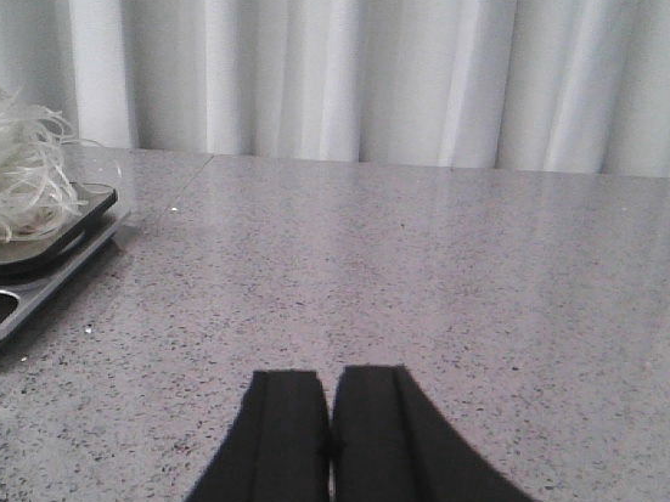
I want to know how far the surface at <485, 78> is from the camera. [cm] 67.4
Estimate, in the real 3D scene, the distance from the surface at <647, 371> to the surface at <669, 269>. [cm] 16.4
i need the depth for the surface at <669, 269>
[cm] 45.1
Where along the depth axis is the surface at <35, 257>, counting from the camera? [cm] 31.9
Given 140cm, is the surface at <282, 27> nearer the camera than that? Yes
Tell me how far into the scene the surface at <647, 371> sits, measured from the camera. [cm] 31.9
